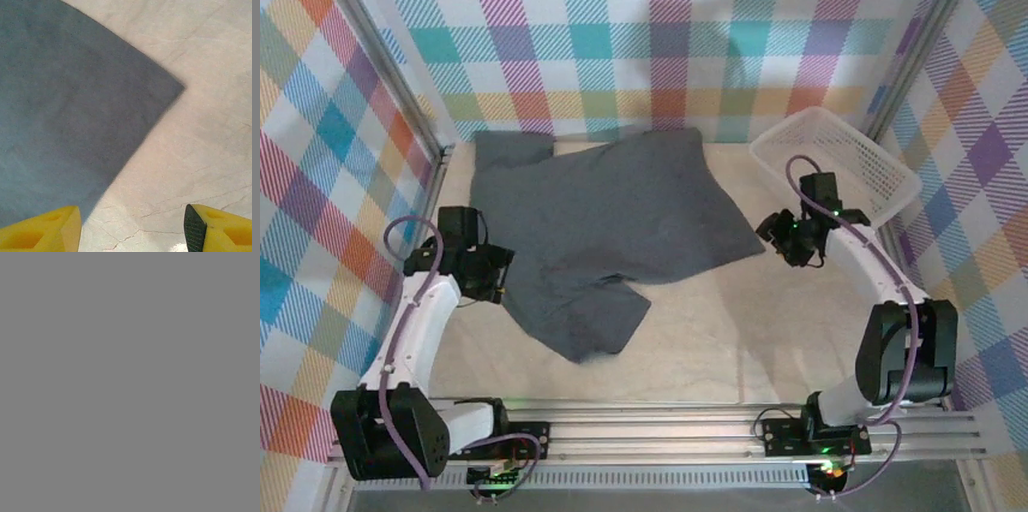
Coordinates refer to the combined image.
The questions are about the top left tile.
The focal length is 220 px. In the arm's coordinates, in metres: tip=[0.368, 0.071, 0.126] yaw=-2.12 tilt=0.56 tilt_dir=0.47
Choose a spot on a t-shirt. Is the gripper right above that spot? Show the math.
T-shirt: pixel (26, 99)
Going straight down, the gripper lands at: (193, 153)
Gap right in the image ≈ -0.214 m
Gap up in the image ≈ 0.046 m
Image right, in the arm's axes = (cos(yaw), sin(yaw)) = (cos(-2.12), sin(-2.12)) = (-0.522, -0.853)
Image up, in the arm's axes = (-sin(yaw), cos(yaw)) = (0.853, -0.522)
Move = gap right × image right + gap up × image up = -0.214 × (-0.522, -0.853) + 0.046 × (0.853, -0.522) = (0.151, 0.159) m
Goal = tip + move = (0.368, 0.071) + (0.151, 0.159) = (0.519, 0.230) m
Distance to move = √(0.151² + 0.159²) = 0.219 m
Lined up (within 0.02 m)? 0.219 ≥ 0.02, so no
